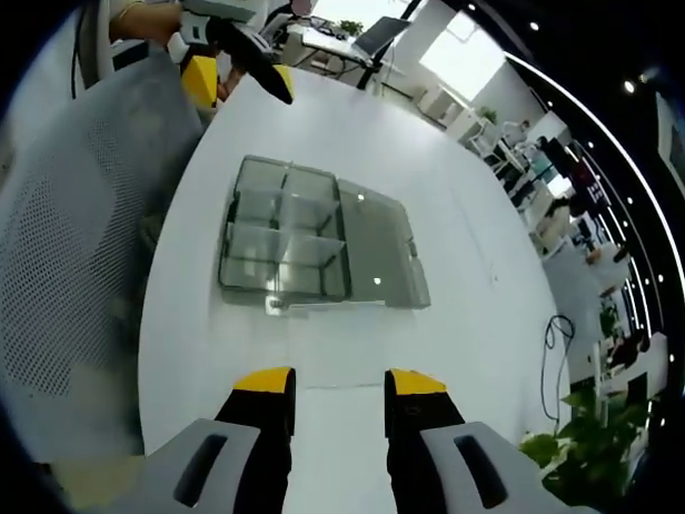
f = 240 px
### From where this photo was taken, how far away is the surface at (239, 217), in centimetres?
24.3 centimetres

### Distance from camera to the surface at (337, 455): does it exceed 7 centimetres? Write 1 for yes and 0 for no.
1

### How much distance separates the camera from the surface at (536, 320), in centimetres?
47.9 centimetres

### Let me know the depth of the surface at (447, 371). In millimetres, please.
268 millimetres

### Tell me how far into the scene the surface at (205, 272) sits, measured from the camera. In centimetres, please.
20.2 centimetres

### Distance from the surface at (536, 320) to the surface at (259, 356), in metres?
0.694 metres

